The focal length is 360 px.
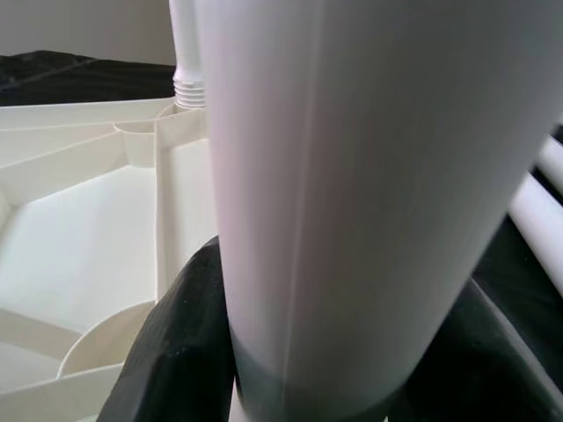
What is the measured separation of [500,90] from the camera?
0.040 m

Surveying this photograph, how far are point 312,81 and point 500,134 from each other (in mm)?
24

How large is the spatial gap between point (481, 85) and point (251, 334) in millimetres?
47

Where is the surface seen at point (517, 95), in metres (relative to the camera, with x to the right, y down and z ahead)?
(0.027, -0.013, 0.041)

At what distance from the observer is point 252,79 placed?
0.043 m

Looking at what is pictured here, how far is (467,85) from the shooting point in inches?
1.54

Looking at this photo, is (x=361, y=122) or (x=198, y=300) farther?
(x=198, y=300)

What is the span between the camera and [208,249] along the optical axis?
0.074 metres

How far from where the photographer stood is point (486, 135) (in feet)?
0.142

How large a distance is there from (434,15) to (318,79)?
13 millimetres

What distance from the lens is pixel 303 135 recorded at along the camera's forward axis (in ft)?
0.142

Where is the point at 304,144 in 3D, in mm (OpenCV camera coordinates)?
(3, -8, 44)

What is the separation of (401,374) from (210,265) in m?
0.039

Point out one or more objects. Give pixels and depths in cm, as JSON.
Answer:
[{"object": "leg", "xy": [352, 175], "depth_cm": 4.5}]

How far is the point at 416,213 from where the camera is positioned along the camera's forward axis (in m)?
0.048

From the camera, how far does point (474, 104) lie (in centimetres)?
4.0
